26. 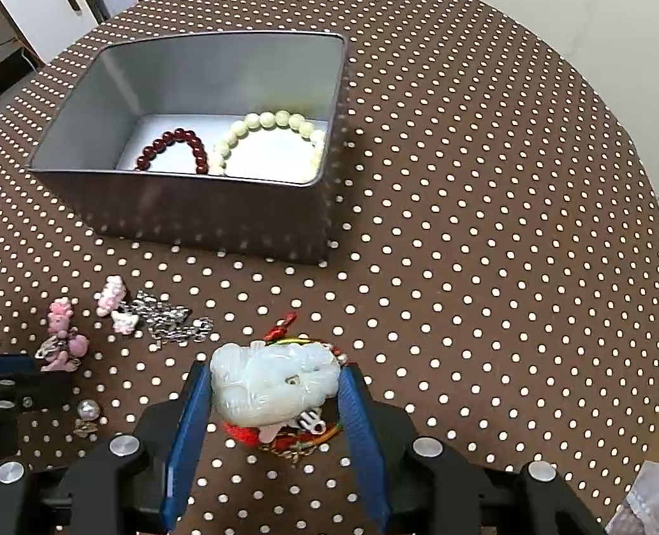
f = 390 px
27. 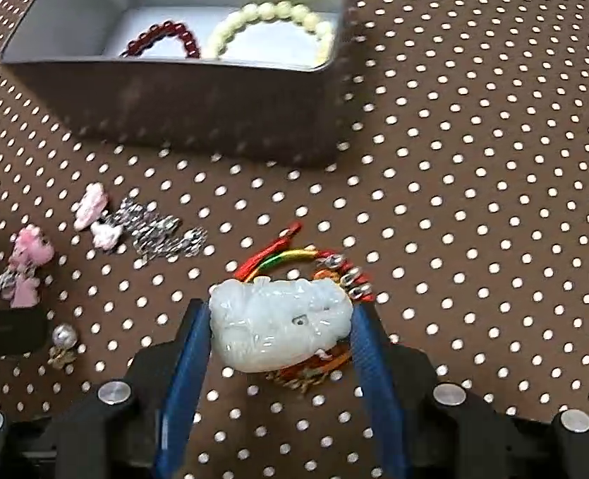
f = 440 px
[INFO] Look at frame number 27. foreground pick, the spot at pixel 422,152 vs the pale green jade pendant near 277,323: the pale green jade pendant near 277,323
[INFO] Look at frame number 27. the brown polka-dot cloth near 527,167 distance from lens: 6.8 inches
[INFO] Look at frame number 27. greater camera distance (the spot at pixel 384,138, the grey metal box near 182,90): the spot at pixel 384,138
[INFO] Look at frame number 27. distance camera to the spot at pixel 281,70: 4.7 inches
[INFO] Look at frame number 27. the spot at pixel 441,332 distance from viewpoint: 6.2 inches
